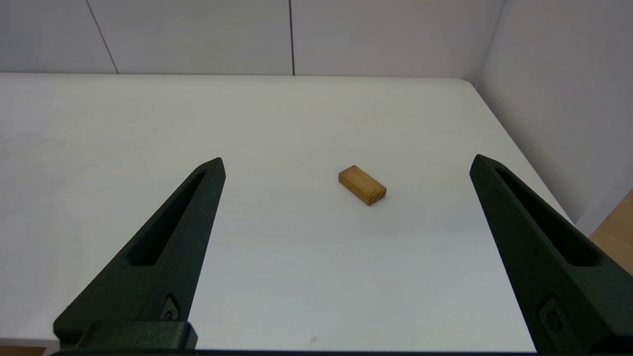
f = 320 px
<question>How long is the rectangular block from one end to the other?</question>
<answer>around 0.062 m</answer>
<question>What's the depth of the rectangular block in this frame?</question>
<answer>around 0.394 m</answer>
